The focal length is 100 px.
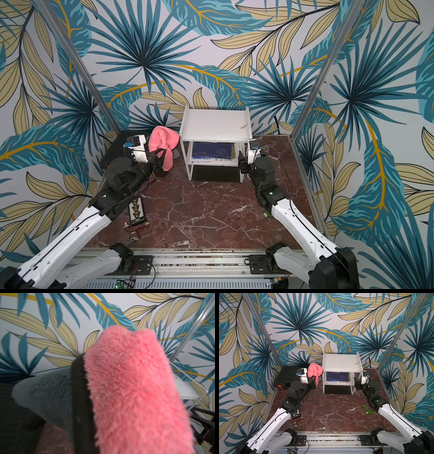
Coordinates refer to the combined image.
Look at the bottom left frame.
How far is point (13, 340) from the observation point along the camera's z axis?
1.375ft

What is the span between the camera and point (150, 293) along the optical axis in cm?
47.4

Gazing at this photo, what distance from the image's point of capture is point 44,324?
1.377 feet

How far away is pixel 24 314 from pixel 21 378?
0.271 meters

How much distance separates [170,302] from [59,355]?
2.120 ft

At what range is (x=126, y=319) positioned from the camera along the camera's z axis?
1.675ft

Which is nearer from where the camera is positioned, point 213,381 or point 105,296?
point 105,296

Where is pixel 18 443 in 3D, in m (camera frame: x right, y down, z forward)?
(-0.233, 0.174, 0.293)

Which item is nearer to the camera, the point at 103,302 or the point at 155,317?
the point at 103,302

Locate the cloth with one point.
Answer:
[127, 390]

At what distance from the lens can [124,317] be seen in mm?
502

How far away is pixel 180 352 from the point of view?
2.433ft

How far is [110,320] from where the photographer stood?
49.0 centimetres

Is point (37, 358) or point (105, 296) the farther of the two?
point (37, 358)

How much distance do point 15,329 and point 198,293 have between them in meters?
0.932

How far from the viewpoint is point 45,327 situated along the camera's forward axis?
1.397ft

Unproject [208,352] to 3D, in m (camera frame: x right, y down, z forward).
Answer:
(0.638, -0.126, 0.587)

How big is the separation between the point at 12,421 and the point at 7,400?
8.3 cm
